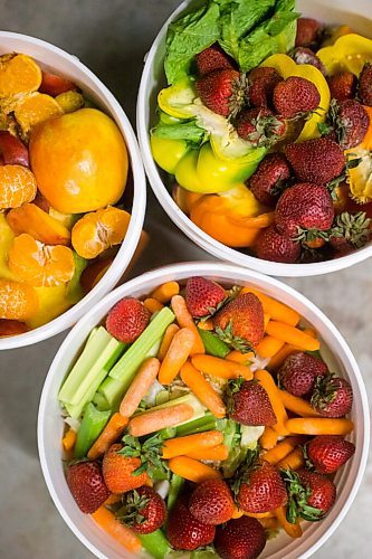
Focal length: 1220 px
distance camera to the baby carrot at (320, 426): 1.03 metres
the red strawberry at (316, 160) - width: 0.04 metres
estimated depth of the red strawberry at (316, 160): 0.97 metres
